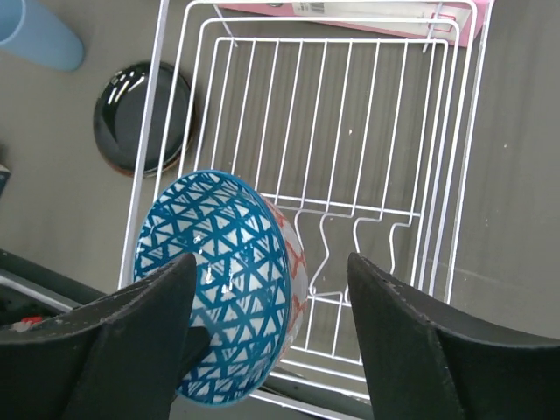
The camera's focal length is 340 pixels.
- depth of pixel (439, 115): 386 millimetres
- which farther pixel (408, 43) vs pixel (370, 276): pixel (408, 43)
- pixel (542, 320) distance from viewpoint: 354 millimetres
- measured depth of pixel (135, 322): 82 millimetres
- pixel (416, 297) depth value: 95 millimetres
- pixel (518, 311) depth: 359 millimetres
